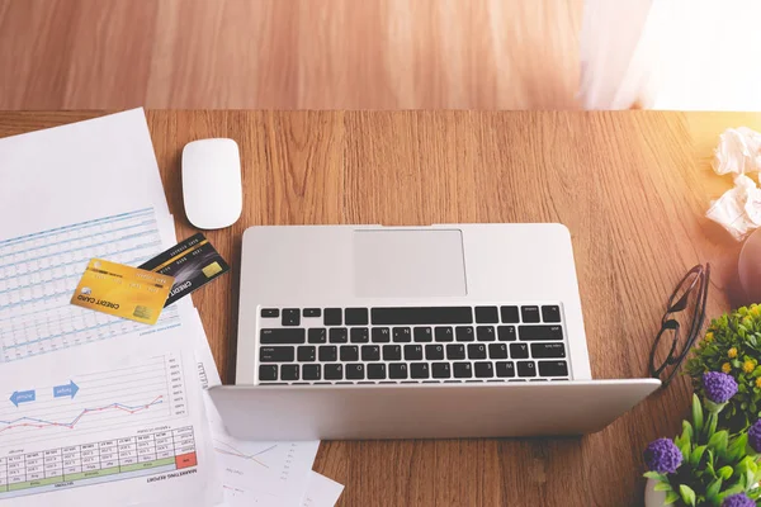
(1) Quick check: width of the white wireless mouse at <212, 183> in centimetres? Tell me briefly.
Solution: Just about 5.4 cm.
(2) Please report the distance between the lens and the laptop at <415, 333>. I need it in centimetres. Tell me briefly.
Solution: Approximately 91.4 cm.
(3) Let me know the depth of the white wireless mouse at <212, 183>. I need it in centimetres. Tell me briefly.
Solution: 98.0 cm.
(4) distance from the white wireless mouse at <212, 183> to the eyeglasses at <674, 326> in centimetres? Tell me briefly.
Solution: About 45.1 cm.
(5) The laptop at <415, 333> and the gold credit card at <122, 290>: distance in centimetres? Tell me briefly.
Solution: Estimated: 27.4 cm.
